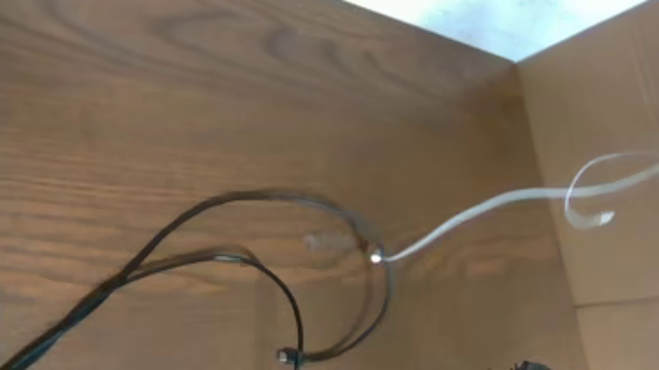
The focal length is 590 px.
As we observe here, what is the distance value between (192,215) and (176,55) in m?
0.16

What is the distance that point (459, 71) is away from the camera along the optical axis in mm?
909

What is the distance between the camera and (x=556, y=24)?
93.9 cm

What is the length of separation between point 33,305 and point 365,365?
0.34 meters

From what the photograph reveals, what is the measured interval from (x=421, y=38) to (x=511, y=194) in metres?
0.27

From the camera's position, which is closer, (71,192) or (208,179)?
(71,192)

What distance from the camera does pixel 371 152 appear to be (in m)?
0.71

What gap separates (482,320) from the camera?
0.78 meters

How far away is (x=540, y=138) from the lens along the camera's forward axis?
1.01 meters

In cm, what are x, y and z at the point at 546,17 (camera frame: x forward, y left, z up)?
(90.5, -31.0, 24.4)

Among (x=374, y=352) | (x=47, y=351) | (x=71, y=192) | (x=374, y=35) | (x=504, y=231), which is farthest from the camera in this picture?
(x=504, y=231)

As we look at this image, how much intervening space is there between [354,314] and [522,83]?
1.954 ft

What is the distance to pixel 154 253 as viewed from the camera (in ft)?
1.54

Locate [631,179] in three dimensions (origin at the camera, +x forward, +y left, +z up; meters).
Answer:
(0.911, -0.429, 0.007)

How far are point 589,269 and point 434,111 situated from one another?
1.180ft

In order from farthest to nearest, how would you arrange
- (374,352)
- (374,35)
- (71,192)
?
(374,35)
(374,352)
(71,192)

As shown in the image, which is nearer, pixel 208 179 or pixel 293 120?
pixel 208 179

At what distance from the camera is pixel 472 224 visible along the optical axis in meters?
0.82

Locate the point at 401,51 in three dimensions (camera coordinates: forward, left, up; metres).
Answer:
(0.815, -0.094, 0.180)

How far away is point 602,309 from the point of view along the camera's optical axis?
933 mm

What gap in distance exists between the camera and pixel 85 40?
47.5 centimetres

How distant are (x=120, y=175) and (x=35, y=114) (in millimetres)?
82

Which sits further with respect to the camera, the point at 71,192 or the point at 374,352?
the point at 374,352
